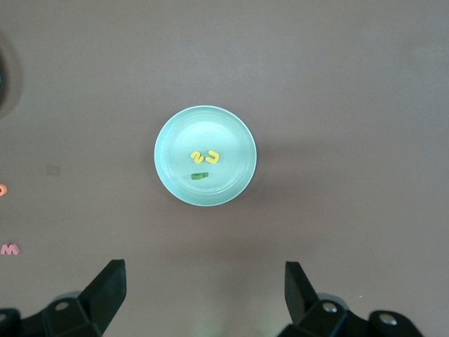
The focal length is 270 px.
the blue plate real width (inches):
7.8
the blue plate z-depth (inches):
21.8
